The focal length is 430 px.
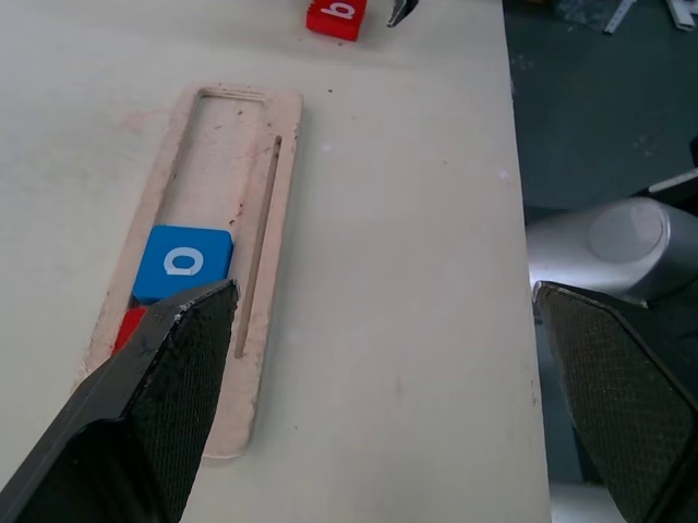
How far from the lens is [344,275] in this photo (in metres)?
0.18

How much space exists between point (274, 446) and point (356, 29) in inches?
8.64

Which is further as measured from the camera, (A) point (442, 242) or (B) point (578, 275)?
(B) point (578, 275)

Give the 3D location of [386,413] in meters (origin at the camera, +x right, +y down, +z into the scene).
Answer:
(0.014, 0.054, 0.154)

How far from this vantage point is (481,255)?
191mm

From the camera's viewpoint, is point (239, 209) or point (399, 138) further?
point (399, 138)

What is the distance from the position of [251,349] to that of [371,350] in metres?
0.04

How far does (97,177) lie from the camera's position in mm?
189

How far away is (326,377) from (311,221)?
0.223 ft

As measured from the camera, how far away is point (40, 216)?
0.18m

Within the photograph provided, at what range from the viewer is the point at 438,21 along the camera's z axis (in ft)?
0.87

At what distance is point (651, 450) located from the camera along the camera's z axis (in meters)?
0.06

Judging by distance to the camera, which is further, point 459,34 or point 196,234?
point 459,34

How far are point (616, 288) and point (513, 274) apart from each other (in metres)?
0.21

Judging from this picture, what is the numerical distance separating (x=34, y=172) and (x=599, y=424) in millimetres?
224

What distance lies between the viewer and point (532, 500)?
0.15 metres

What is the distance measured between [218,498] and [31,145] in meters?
0.17

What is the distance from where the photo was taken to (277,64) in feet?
0.77

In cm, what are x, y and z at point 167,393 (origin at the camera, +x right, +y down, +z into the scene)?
(-2.8, 2.1, 6.7)

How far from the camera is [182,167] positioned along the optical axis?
0.19 m

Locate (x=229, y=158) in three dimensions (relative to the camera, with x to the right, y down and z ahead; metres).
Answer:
(-0.055, -0.048, 0.200)

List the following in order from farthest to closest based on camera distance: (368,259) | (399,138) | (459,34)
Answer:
1. (459,34)
2. (399,138)
3. (368,259)

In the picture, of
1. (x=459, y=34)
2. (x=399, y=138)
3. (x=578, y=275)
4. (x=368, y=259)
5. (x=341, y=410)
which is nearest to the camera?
(x=341, y=410)
